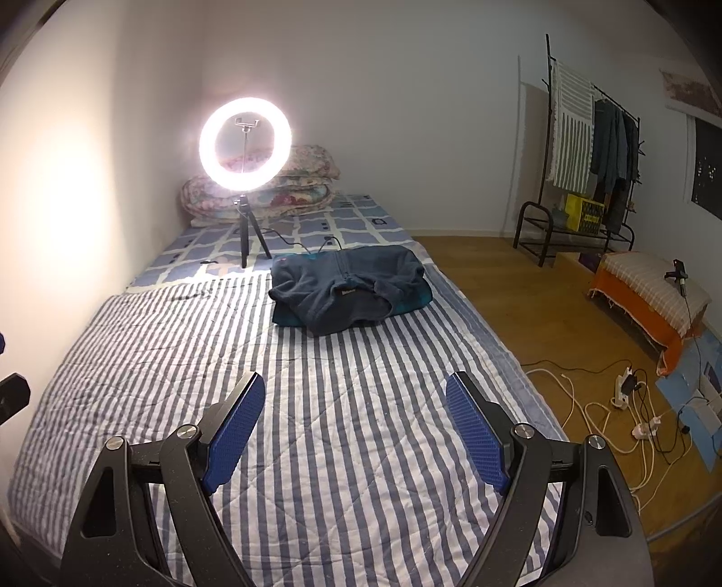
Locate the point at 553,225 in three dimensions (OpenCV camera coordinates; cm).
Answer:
(134.8, -50.8, 147.7)

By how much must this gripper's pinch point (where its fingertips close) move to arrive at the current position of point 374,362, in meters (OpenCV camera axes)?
(0.030, 0.061, 0.306)

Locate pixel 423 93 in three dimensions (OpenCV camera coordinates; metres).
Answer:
(0.450, -1.345, 1.396)

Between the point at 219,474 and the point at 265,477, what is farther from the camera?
the point at 265,477

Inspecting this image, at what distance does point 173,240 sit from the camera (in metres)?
1.05

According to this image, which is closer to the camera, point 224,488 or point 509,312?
point 224,488

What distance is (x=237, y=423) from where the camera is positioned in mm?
85

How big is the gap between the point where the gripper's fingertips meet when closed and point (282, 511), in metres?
0.23

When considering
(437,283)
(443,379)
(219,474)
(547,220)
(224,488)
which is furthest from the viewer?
(547,220)

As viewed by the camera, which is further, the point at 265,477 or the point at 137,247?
the point at 137,247

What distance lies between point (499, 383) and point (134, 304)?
2.774 ft

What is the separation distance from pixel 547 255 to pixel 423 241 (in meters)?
0.92

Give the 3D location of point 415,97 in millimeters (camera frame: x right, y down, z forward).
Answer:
(391, -1310, 1406)

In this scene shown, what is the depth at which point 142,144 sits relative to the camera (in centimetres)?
71.0

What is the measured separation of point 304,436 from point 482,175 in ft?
6.76

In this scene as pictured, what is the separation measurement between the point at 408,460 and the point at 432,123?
1888 millimetres

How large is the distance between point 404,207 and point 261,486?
181.1 centimetres

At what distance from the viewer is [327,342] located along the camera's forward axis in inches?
18.69

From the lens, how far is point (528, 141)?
5.314 ft

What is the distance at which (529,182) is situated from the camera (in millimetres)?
1797

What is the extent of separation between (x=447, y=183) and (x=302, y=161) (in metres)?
1.12

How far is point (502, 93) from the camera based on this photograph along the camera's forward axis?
1.41m

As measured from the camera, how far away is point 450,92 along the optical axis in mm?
1403

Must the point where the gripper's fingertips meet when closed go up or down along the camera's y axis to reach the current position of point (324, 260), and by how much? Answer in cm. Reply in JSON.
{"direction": "up", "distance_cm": 12.4}

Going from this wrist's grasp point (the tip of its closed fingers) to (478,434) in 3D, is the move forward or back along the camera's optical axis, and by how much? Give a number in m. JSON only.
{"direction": "back", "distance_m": 0.047}

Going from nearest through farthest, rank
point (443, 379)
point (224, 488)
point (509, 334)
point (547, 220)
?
1. point (224, 488)
2. point (443, 379)
3. point (509, 334)
4. point (547, 220)

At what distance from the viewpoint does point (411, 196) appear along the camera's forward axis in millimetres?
1762
